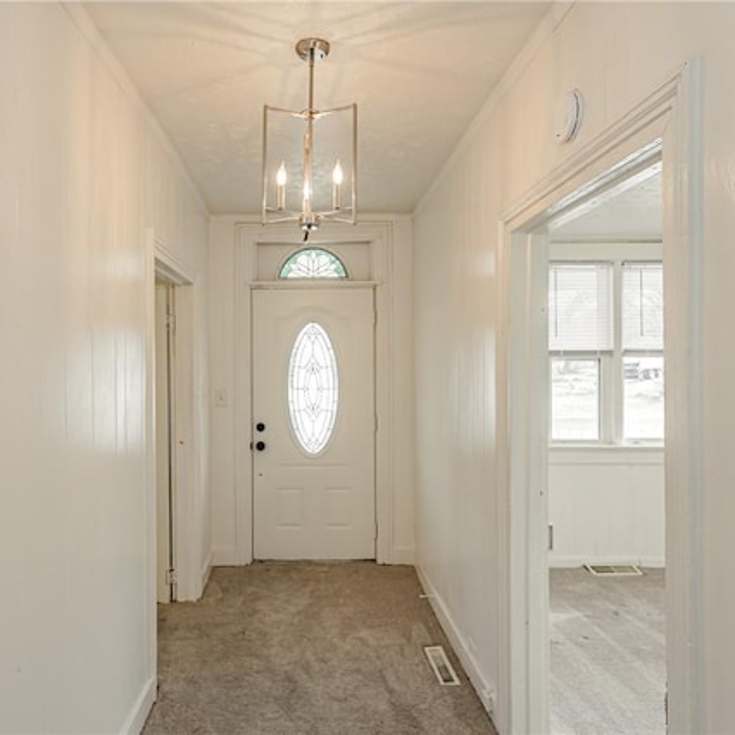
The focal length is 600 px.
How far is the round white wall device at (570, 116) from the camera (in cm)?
172.9
